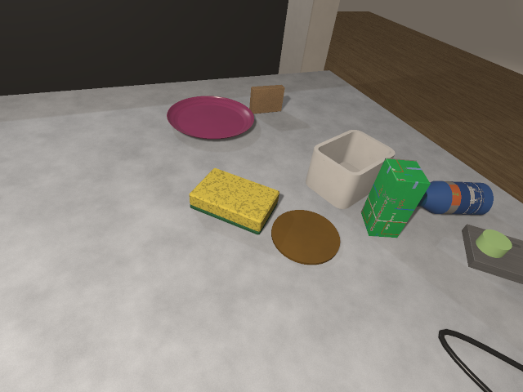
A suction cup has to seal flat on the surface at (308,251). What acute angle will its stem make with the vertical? 0°
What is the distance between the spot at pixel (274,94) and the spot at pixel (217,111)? 0.123 metres
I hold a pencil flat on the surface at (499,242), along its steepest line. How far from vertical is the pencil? 90°
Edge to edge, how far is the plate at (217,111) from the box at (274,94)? 0.008 metres
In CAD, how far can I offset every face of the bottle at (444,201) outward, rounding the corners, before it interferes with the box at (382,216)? 0.037 metres
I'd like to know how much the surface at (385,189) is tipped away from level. 90°
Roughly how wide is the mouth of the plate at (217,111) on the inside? 0.167 metres
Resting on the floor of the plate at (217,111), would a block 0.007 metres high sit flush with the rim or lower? yes
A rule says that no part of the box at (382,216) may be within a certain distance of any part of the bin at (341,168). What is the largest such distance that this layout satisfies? 0.017 metres
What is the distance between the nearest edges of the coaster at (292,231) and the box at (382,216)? 0.045 metres
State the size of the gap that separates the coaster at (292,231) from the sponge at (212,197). 0.009 metres
